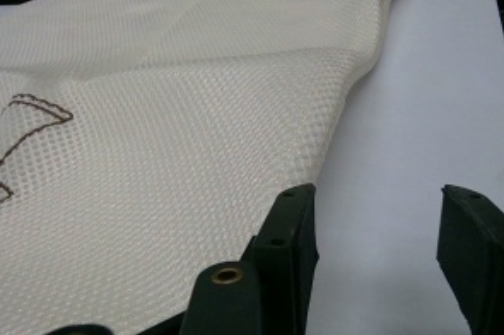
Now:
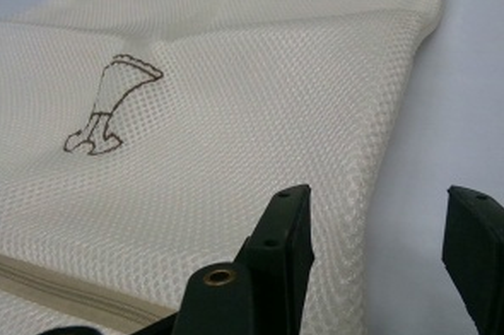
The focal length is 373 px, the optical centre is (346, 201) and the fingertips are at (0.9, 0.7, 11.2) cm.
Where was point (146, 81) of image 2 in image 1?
[49, 123]
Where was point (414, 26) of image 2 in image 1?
[345, 64]
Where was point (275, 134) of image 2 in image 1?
[190, 182]
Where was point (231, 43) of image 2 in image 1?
[149, 82]
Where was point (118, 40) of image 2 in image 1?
[22, 78]
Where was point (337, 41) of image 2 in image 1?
[261, 80]
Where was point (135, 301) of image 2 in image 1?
out of view
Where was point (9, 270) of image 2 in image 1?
out of view
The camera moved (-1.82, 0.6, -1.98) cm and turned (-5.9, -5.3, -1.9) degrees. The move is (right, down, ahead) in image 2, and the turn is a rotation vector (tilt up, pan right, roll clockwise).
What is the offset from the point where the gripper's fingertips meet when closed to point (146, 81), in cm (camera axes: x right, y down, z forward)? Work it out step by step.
In image 1: (49, 123)
Lens distortion: small
With the camera's turn undone = (49, 123) rotated by (5.9, 5.3, 1.9) degrees = (98, 79)
Disparity in x = 98 − 146 = -48 px
Pixels from centre = 98 − 346 = -248 px
Depth = (focal length × move right − pixels from centre × move ahead) ÷ disparity = (373 × (-1.82) − (-248) × (-1.98)) ÷ (-48) = (-678.86 − 491.04) ÷ (-48) = -1169.9 ÷ (-48) = 24.4 cm
Right of the camera = (x − centre x) × depth ÷ focal length = (146 − 346) × 24.4 ÷ 373 = -13.1 cm
Down from the camera = (y − centre y) × depth ÷ focal length = (81 − 201) × 24.4 ÷ 373 = -7.8 cm
Offset = (right, down, depth) − fingertips = (-13.1, -7.8, 24.4) − (0.9, 0.7, 11.2) = (-14.0, -8.5, 13.2) cm
Would the fingertips close on that exact spot? no
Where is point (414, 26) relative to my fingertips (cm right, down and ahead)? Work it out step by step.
In image 1: (345, 64)
Lens distortion: small
With the camera's turn undone = (345, 64) rotated by (5.9, 5.3, 1.9) degrees = (386, 18)
Disparity in x = 386 − 414 = -28 px
Pixels from centre = 386 − 346 = 40 px
Depth = (focal length × move right − pixels from centre × move ahead) ÷ disparity = (373 × (-1.82) − 40 × (-1.98)) ÷ (-28) = (-678.86 − (-79.2)) ÷ (-28) = -599.66 ÷ (-28) = 21.4 cm
Right of the camera = (x − centre x) × depth ÷ focal length = (414 − 346) × 21.4 ÷ 373 = 3.9 cm
Down from the camera = (y − centre y) × depth ÷ focal length = (26 − 201) × 21.4 ÷ 373 = -10.0 cm
Offset = (right, down, depth) − fingertips = (3.9, -10.0, 21.4) − (0.9, 0.7, 11.2) = (3.0, -10.7, 10.2) cm
Would the fingertips close on that exact spot? no
